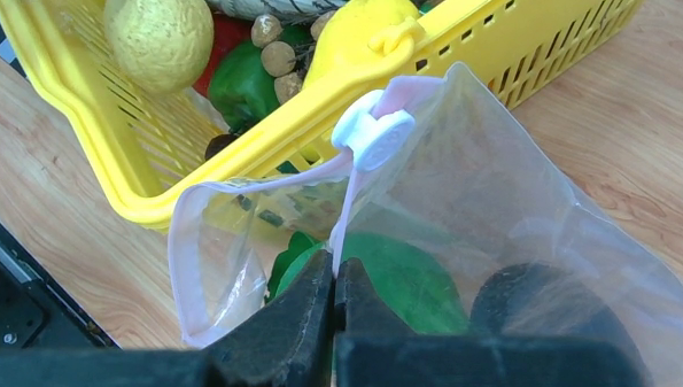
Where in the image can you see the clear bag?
[564,230]

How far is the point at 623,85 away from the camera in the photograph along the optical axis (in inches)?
17.62

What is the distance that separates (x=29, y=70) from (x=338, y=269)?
225 mm

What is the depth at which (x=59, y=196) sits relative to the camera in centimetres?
53.8

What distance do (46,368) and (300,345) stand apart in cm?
5.1

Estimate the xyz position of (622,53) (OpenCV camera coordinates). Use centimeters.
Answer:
(26.7, -13.3, 45.9)

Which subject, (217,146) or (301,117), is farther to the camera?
(217,146)

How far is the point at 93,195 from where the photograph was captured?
1.736 feet

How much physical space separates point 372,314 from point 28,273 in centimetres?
53.7

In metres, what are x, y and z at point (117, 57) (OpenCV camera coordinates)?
(-0.153, -0.093, 0.343)

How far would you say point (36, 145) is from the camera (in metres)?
0.572

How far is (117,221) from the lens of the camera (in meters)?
0.511

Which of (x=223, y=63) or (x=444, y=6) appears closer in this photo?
(x=444, y=6)

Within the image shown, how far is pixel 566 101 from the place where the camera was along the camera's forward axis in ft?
1.488

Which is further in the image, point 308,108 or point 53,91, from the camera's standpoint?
point 53,91

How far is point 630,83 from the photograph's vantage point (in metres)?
0.447

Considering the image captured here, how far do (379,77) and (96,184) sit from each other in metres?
0.421

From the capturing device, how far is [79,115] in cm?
24.7
